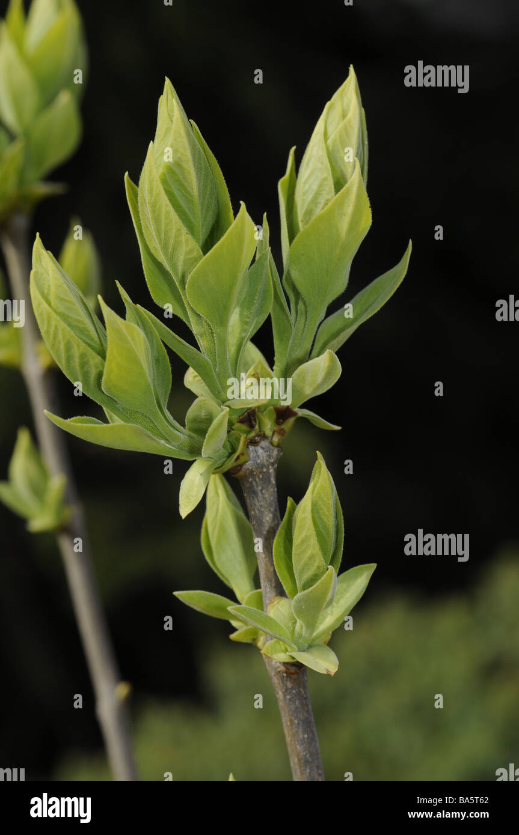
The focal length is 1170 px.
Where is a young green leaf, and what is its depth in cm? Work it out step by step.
Location: (328, 252)
Edge pixels: (298, 354), (358, 165)
Size in pixels = √((358 − 298)² + (354 − 165)²) = 198 px
True size ≈ 2.9 cm
Depth = focal length × true size / size in pixels = 1170 × 2.9 / 198 = 17.1 cm
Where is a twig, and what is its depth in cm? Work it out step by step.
Location: (272, 586)
Edge pixels: (254, 446), (307, 779)
Size in pixels = √((307 − 254)² + (779 − 446)²) = 337 px
True size ≈ 5.1 cm
Depth = focal length × true size / size in pixels = 1170 × 5.1 / 337 = 17.7 cm
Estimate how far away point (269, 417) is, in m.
0.18
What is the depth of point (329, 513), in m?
0.17
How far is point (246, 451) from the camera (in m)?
0.17
